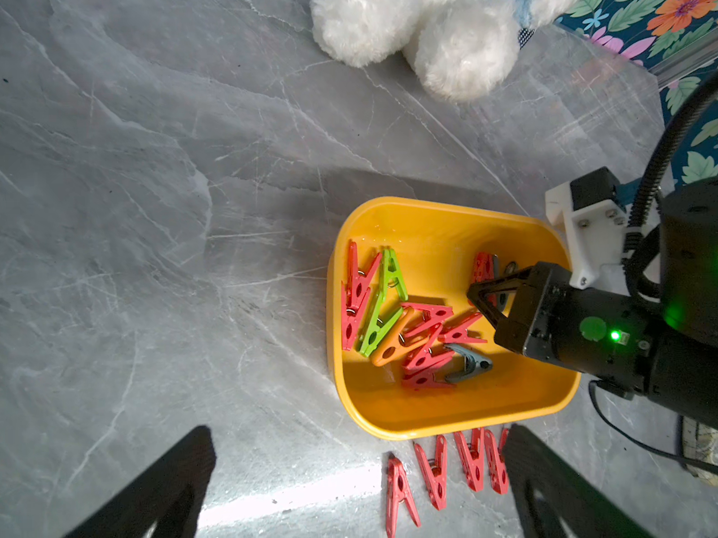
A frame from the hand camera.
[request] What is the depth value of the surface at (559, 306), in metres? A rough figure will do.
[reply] 0.20m.
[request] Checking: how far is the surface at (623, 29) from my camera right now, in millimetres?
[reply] 505mm.
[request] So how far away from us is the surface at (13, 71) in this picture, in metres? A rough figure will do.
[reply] 0.22m.
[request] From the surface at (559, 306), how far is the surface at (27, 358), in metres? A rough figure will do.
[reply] 0.35m.
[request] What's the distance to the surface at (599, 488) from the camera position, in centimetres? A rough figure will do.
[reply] 7cm.
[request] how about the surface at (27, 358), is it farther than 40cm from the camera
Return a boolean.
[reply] False
